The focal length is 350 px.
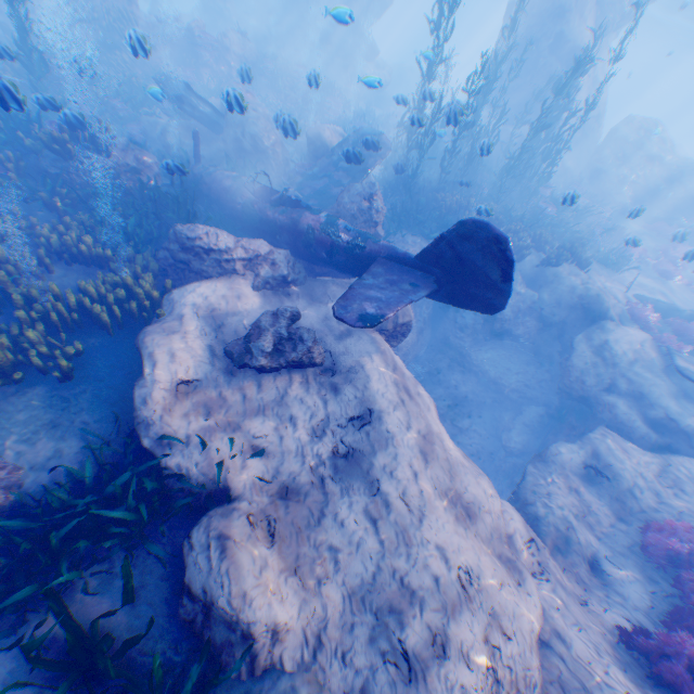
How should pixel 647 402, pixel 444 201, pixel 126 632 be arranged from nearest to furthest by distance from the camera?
pixel 126 632
pixel 647 402
pixel 444 201

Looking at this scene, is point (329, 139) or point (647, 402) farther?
point (329, 139)

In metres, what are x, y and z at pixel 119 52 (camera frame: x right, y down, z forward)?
(-11.56, -14.98, 17.66)

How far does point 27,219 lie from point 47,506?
7772mm

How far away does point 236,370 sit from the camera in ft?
21.0

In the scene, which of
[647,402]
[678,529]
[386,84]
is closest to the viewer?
[678,529]

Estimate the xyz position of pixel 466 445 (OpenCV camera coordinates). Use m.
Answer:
(5.24, 4.29, 15.17)

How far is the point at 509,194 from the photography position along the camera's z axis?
17453mm

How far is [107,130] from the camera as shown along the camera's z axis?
381 inches

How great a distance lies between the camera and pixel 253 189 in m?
9.57

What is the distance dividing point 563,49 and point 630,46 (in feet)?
188

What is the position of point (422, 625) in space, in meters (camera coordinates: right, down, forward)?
(0.87, 3.22, 4.02)

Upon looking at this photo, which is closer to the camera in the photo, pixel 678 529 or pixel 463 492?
pixel 463 492

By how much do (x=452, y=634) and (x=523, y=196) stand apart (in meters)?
18.5

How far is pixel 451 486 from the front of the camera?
5.66 metres

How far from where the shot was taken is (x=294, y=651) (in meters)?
3.83

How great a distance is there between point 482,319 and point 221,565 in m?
13.3

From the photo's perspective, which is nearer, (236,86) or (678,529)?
(678,529)

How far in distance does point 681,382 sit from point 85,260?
18.1 metres

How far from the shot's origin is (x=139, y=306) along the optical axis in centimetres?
714

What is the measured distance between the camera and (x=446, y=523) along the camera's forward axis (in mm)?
5035

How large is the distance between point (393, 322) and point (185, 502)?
5.63 m

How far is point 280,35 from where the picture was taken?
28969 mm
